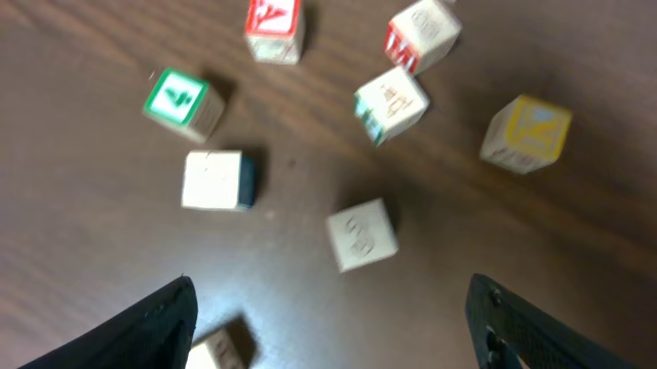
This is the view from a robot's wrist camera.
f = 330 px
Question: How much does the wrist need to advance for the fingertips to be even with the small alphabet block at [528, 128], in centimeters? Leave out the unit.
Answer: 10.6

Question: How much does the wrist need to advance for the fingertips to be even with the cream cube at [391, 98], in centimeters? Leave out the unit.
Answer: 11.6

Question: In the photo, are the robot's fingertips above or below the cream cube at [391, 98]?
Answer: below

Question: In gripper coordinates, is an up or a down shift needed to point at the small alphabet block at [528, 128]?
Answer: up

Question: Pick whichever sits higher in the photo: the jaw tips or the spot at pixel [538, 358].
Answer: the jaw tips

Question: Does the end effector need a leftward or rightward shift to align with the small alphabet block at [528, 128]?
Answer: right

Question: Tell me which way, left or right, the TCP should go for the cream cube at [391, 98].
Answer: right

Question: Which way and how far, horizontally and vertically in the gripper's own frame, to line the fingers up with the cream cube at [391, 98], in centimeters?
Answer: right: 3.6; up: 3.7

